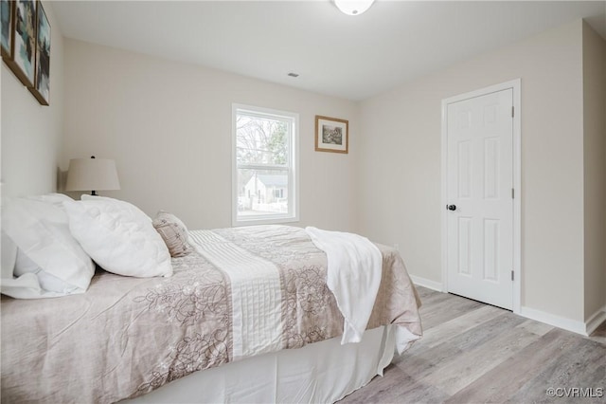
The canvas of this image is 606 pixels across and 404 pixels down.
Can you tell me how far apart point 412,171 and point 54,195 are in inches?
137

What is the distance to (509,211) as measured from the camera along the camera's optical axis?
2789mm

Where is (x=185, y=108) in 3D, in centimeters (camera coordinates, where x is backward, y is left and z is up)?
(-318, 128, 101)

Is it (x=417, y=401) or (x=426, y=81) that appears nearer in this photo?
(x=417, y=401)

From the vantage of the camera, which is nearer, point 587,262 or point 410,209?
point 587,262

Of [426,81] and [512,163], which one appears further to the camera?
[426,81]

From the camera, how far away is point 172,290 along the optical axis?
117cm

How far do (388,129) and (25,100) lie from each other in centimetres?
365

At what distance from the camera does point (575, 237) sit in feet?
7.84

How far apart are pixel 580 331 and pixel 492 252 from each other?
85 cm

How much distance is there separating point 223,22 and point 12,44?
4.99 ft

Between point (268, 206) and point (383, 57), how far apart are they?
2.18 m

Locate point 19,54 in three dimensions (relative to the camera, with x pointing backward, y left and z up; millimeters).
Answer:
(-1331, 1286, 668)

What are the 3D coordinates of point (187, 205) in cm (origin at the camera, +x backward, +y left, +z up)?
(-320, 127, -4)

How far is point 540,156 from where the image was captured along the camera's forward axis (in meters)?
2.58

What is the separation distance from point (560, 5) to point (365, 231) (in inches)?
124

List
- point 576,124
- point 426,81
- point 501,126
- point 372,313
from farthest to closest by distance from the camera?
1. point 426,81
2. point 501,126
3. point 576,124
4. point 372,313

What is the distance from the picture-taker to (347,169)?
4461mm

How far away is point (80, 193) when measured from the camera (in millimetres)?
2742

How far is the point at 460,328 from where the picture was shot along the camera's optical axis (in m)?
2.46

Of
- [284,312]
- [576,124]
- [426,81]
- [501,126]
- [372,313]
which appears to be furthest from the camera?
[426,81]

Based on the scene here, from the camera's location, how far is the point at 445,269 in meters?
3.37

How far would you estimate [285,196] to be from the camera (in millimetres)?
3980
